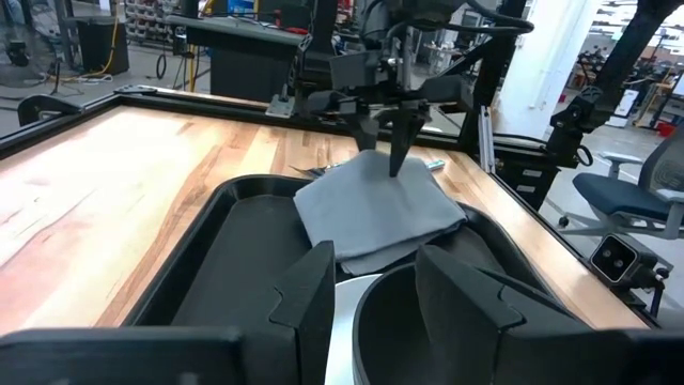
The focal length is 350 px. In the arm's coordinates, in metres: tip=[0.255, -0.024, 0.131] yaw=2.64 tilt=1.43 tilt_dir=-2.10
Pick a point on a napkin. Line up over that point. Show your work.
Napkin: at (369, 209)
Spot straight below the gripper: below the image
Error right in the image ~ 0.037 m
Error up in the image ~ 0.243 m
Image right, in the arm's axes = (cos(yaw), sin(yaw)) = (cos(2.64), sin(2.64)) = (-0.877, 0.481)
Image up, in the arm's axes = (-sin(yaw), cos(yaw)) = (-0.481, -0.877)
Move = error right * image right + error up * image up = 0.037 * (-0.877, 0.481) + 0.243 * (-0.481, -0.877) = (-0.149, -0.195) m
New position = tip + move = (0.255, -0.024) + (-0.149, -0.195) = (0.106, -0.219) m
Length of the move = sqrt((-0.149)**2 + (-0.195)**2) = 0.245 m
Already lined up (within 0.02 m)? 0.245 >= 0.02, so no
